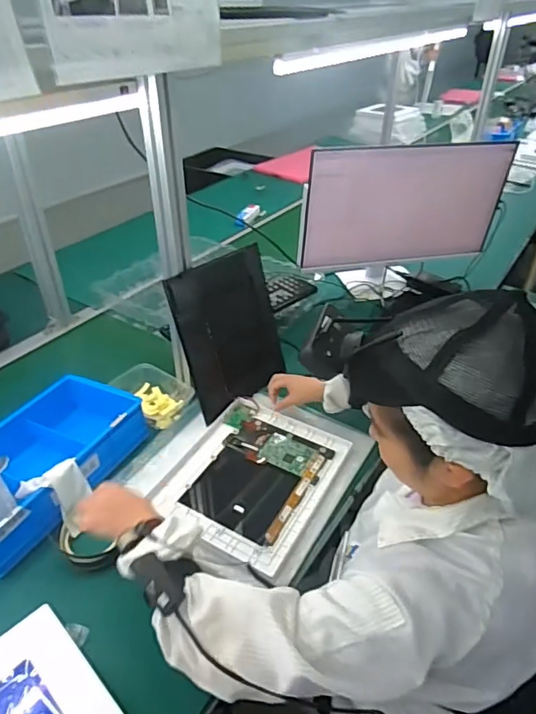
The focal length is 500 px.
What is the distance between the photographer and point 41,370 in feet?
3.918

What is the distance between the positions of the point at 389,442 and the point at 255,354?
51.3 centimetres

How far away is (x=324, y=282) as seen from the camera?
4.604ft

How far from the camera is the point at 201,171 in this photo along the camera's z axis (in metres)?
2.612

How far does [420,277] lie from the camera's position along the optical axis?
136.0 centimetres

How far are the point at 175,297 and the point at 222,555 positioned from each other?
436mm

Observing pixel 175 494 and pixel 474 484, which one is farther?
pixel 175 494

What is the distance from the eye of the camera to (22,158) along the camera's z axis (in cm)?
101.9

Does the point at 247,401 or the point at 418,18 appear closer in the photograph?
the point at 247,401

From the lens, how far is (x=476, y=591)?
523 millimetres

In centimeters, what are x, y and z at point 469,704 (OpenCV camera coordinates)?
(25.8, 44.5, 64.1)

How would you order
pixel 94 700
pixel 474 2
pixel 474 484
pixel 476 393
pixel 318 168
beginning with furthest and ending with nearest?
pixel 474 2
pixel 318 168
pixel 94 700
pixel 474 484
pixel 476 393

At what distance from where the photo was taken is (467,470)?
512 millimetres

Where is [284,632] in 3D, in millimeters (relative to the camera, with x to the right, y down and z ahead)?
(17, 292, 531)

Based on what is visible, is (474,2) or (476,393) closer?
(476,393)

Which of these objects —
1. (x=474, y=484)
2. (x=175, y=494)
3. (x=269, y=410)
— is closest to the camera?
(x=474, y=484)

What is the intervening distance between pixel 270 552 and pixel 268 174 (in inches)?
69.25

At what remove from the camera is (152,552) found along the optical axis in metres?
0.601

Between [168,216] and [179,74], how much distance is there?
20.8cm

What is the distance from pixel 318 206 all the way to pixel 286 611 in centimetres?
89.0

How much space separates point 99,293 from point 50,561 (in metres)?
0.743

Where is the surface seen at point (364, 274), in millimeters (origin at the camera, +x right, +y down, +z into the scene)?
(273, -233, 1416)

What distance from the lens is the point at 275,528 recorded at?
2.569 feet
